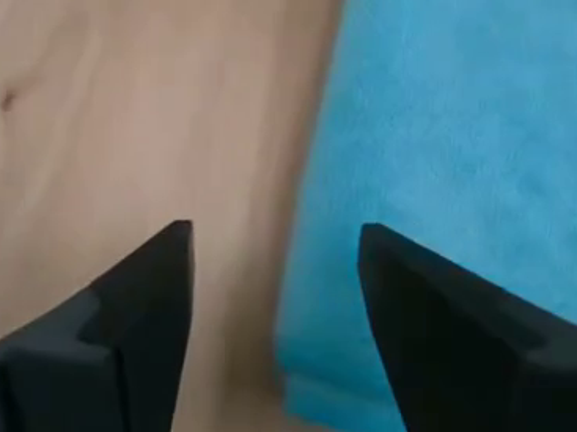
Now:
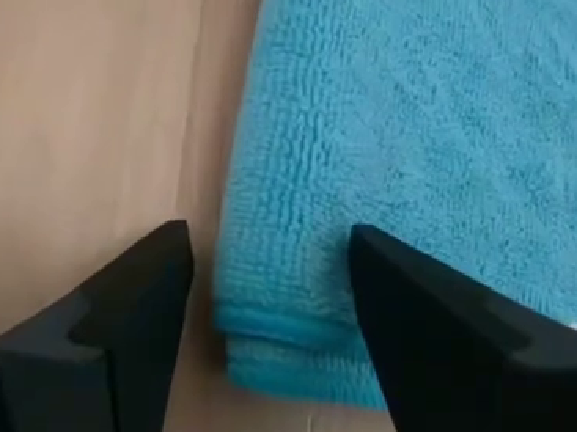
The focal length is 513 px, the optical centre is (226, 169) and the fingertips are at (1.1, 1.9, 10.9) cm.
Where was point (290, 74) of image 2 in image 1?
[351, 139]
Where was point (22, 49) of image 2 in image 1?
[125, 122]
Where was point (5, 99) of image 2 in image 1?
[111, 160]
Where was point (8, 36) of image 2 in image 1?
[115, 112]
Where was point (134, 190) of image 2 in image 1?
[211, 235]
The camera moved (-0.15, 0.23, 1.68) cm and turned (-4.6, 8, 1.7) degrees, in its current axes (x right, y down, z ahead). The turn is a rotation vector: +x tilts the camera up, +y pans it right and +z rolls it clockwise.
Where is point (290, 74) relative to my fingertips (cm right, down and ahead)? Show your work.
In image 1: (351, 139)
Lens distortion: small
Without the rotation = (351, 139) rotated by (4.6, -8, -1.7) degrees = (276, 96)
Shift in y = 96 - 74 = 22 px
Pixels from centre = 96 - 169 = -73 px
Depth = (focal length * move down - pixels from centre * move ahead) / shift = (513 * 0.23 - (-73) * 1.68) / 22 = (117.99 - (-122.64)) / 22 = 240.63 / 22 = 10.9 cm
Right of the camera = (x - centre x) * depth / focal length = (290 - 226) * 10.9 / 513 = 1.4 cm
Down from the camera = (y - centre y) * depth / focal length = (74 - 169) * 10.9 / 513 = -2.0 cm
Offset = (right, down, depth) - fingertips = (1.4, -2.0, 10.9) - (1.1, 1.9, 10.9) = (0.3, -3.9, 0.0) cm
Between the fingers? no
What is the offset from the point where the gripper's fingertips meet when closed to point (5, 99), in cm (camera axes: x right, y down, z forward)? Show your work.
In image 1: (111, 160)
Lens distortion: small
Without the rotation = (111, 160) rotated by (4.6, -8, -1.7) degrees = (31, 122)
Shift in x = 31 - 5 = 26 px
Pixels from centre = 31 - 226 = -195 px
Depth = (focal length * move right - pixels from centre * move ahead) / shift = (513 * (-0.15) - (-195) * 1.68) / 26 = (-76.95 - (-327.6)) / 26 = 250.65 / 26 = 9.6 cm
Right of the camera = (x - centre x) * depth / focal length = (5 - 226) * 9.6 / 513 = -4.1 cm
Down from the camera = (y - centre y) * depth / focal length = (99 - 169) * 9.6 / 513 = -1.3 cm
Offset = (right, down, depth) - fingertips = (-4.1, -1.3, 9.6) - (1.1, 1.9, 10.9) = (-5.2, -3.2, -1.3) cm
Between the fingers? no
